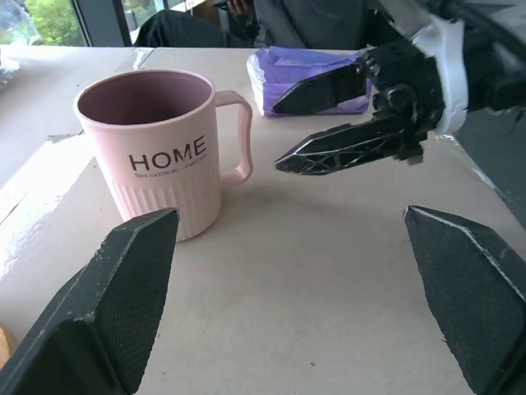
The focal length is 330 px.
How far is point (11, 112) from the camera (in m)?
0.36
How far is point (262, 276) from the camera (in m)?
0.21
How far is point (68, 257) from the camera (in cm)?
21.9
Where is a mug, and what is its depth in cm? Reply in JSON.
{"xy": [157, 149], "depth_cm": 17.2}
